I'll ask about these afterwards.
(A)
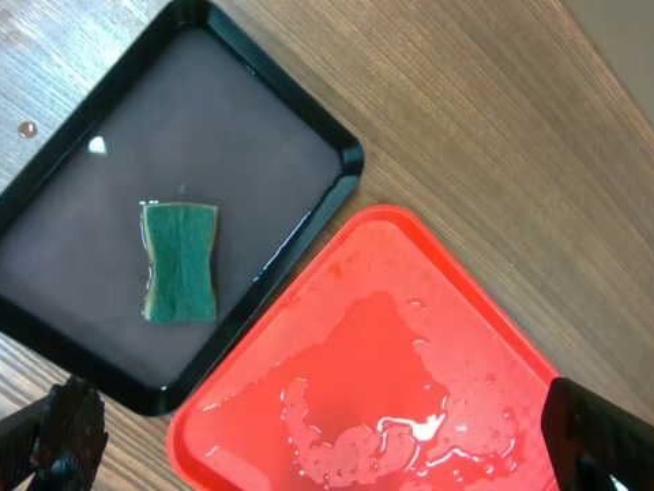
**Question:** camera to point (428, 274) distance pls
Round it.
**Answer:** Approximately 43cm.

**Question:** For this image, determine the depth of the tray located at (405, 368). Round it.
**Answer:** Approximately 43cm.

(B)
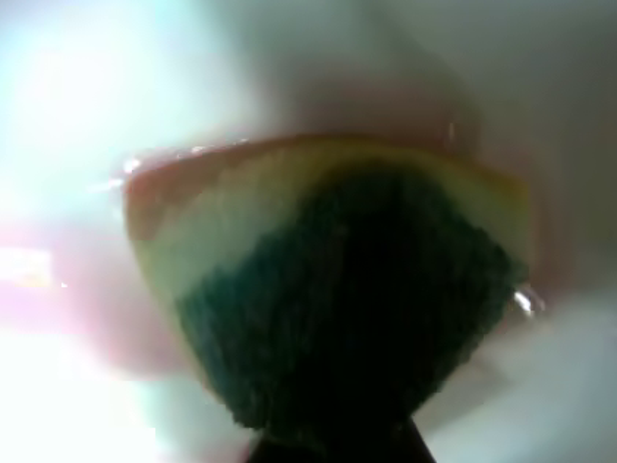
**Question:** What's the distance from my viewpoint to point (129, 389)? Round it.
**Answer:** Approximately 9cm.

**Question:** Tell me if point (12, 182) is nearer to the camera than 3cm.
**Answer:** No.

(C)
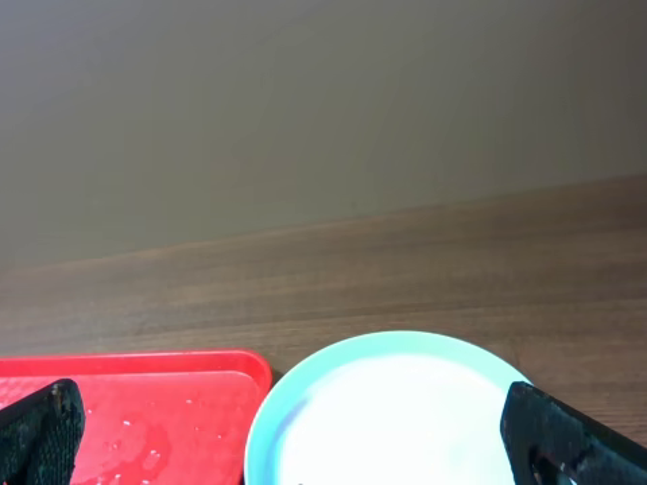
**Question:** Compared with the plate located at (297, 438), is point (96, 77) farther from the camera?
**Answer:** Yes.

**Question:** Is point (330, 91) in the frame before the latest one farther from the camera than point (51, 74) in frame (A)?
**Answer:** No.

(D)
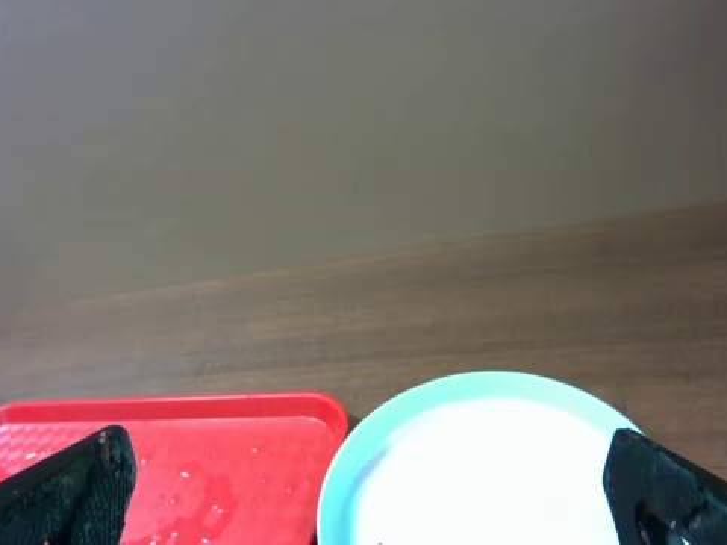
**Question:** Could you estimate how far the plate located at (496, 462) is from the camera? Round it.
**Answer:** Approximately 30cm.

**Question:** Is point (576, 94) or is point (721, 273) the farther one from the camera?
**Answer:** Point (576, 94).

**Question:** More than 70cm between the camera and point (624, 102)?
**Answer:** No.

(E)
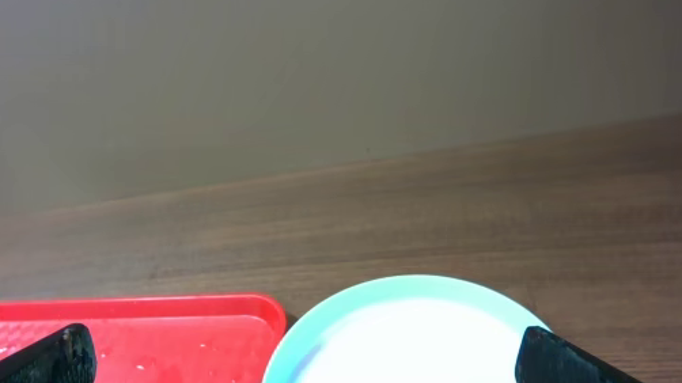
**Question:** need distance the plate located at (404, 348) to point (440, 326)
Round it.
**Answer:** Approximately 3cm.

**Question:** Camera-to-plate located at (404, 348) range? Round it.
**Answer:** Approximately 31cm.

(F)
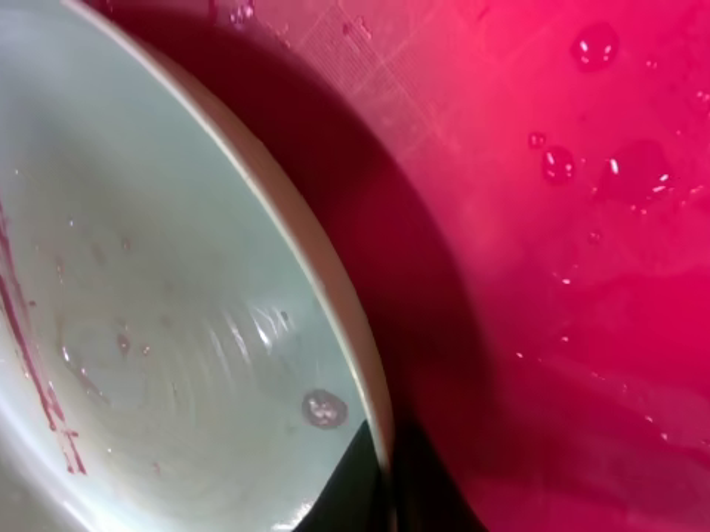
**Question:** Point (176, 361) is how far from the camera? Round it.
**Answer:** Approximately 12cm.

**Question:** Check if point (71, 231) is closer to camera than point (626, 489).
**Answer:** No.

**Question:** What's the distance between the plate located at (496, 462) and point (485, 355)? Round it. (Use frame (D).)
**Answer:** Approximately 12cm.

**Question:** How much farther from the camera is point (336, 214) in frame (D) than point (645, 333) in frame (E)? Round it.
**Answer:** 33cm.

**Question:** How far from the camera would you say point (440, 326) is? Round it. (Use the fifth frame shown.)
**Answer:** Approximately 32cm.

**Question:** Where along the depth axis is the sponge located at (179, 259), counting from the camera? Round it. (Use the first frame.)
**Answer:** Approximately 34cm.

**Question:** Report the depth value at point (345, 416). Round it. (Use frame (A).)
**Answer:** Approximately 42cm.

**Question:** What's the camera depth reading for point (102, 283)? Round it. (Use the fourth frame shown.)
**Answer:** Approximately 75cm.

